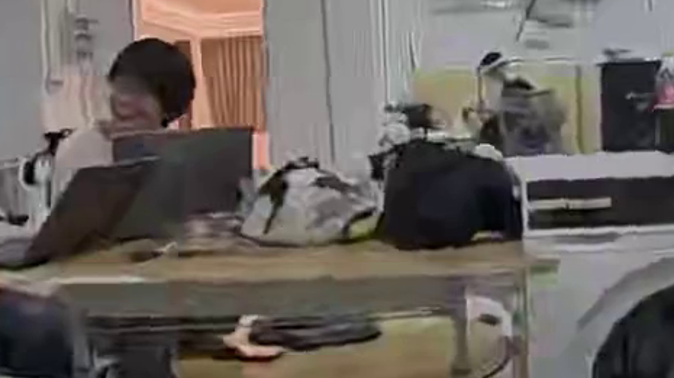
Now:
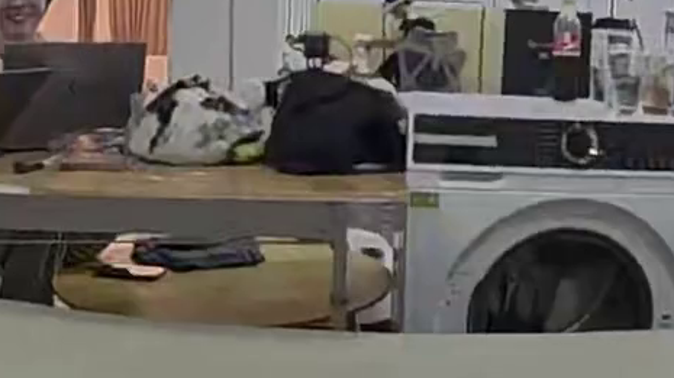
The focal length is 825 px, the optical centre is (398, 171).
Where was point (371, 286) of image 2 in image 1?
[492, 353]
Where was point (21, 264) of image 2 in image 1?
[139, 350]
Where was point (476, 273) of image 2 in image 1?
[598, 335]
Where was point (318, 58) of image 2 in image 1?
[420, 128]
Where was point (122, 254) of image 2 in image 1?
[240, 336]
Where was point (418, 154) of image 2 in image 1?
[533, 220]
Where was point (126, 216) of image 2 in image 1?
[244, 299]
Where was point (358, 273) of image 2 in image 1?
[478, 341]
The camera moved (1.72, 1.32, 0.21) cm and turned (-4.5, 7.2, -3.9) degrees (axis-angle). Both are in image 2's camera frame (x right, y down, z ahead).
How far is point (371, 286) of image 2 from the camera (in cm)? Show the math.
Match in image 1: (492, 353)
Lens distortion: small
Without the rotation = (492, 353) rotated by (4.5, -7.2, 3.9) degrees = (377, 288)
Shift in x = 377 - 371 = 6 px, too small to triangulate
Depth: about 149.0 cm
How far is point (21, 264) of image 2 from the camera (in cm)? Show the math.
Match in image 1: (139, 350)
Lens distortion: too large to triangulate
Depth: about 169.9 cm
